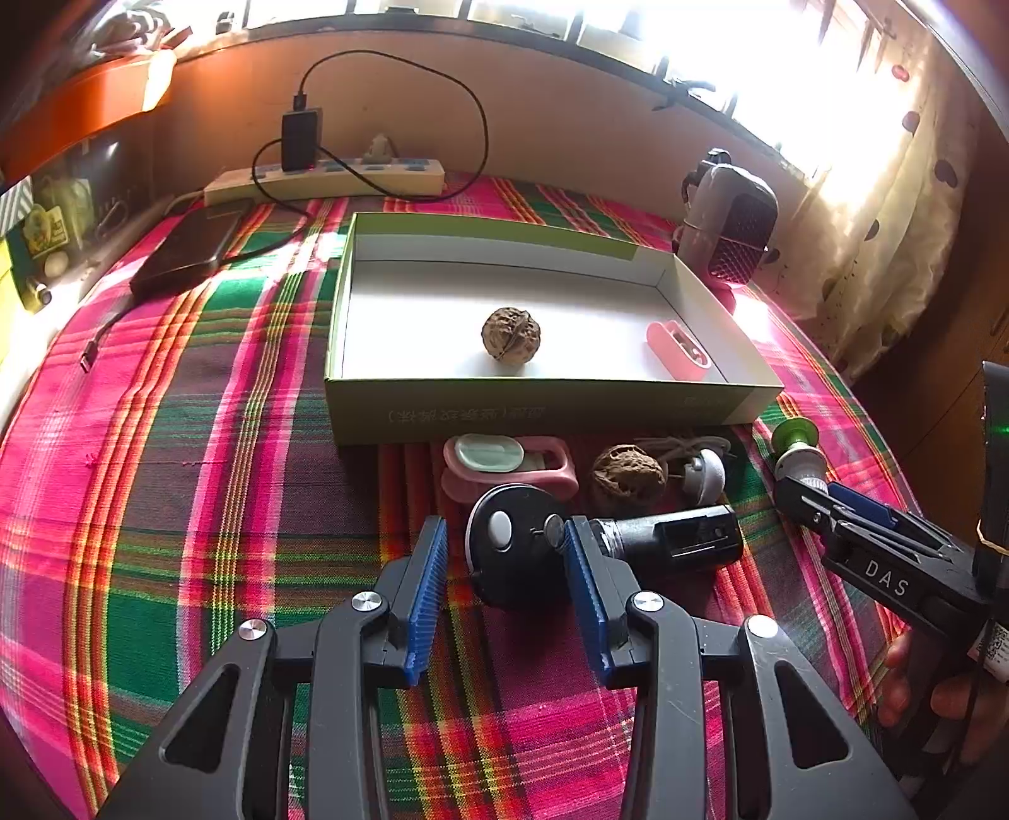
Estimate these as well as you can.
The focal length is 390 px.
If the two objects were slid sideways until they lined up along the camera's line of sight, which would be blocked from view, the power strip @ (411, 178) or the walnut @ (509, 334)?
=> the power strip
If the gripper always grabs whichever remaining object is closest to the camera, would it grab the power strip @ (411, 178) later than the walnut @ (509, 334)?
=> yes
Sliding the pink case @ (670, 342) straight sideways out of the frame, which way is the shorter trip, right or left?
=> right
